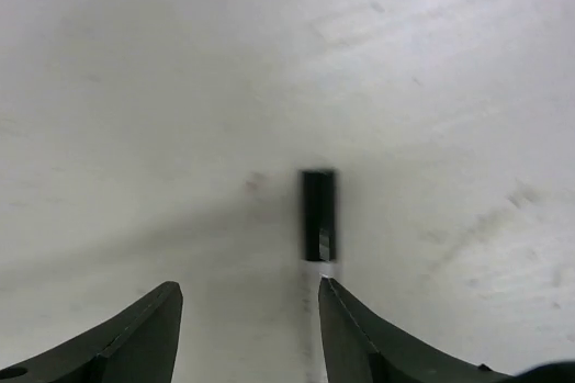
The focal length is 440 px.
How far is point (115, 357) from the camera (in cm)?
8.6
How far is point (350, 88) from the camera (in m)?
0.156
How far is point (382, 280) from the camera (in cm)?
17.0
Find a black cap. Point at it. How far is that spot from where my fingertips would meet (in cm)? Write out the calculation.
Where the fingertips would meet: pixel (249, 289), depth ≈ 14.9 cm
Black cap: pixel (319, 244), depth ≈ 16.0 cm
Forward = object depth − fingertip depth = 16.0 − 14.9 = 1.1 cm
Right of the fingertips ≈ 2.6 cm
Down from the fingertips ≈ -1.5 cm
Distance = √(forward² + right² + down²) = √(1.1² + 2.6² + (-1.5)²) = 3.2 cm
